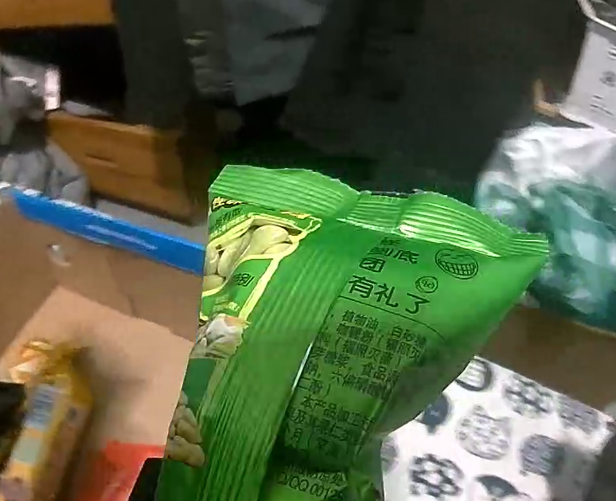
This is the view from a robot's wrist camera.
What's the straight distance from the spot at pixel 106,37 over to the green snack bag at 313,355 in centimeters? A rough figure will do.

It's about 93 cm.

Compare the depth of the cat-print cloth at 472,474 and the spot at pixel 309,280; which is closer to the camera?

The spot at pixel 309,280, I think.

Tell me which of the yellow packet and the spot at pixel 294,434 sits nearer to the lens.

Closer: the spot at pixel 294,434

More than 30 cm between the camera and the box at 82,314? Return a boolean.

true

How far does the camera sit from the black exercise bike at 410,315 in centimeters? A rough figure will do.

I don't see the black exercise bike anywhere in the frame.

